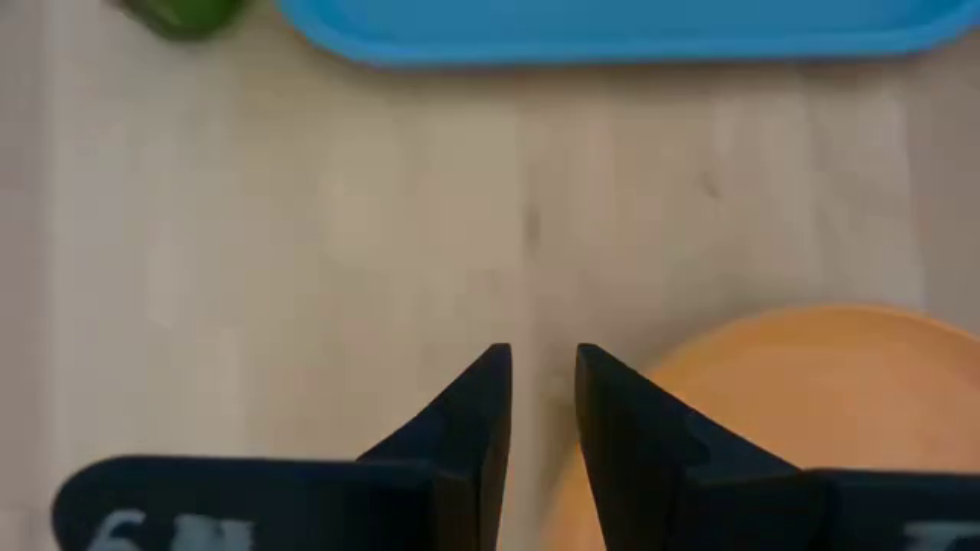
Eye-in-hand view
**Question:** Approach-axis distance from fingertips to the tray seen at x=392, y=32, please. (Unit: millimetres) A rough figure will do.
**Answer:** ~177 mm

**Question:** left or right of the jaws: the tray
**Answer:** left

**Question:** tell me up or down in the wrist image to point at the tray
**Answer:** up

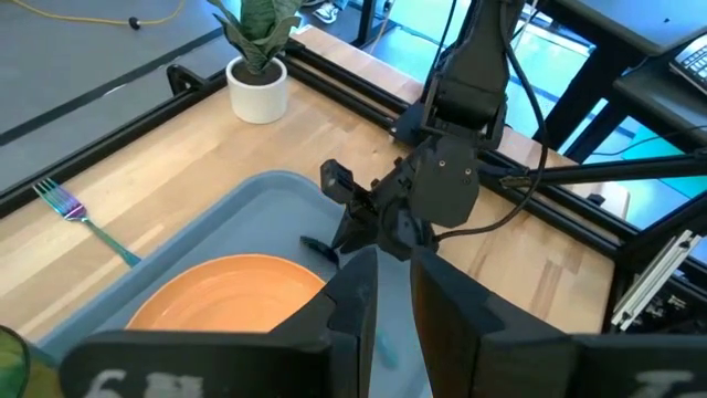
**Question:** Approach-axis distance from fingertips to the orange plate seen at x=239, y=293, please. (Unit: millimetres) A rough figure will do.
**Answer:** ~271 mm

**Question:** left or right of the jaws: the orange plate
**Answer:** left

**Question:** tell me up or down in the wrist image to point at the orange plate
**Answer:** down

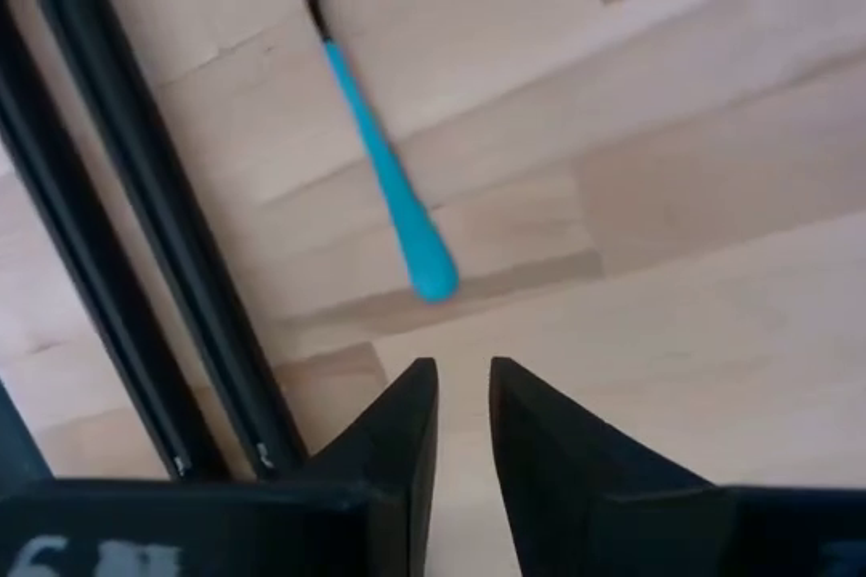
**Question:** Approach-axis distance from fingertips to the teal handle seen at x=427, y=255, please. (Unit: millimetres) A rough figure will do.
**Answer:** ~113 mm

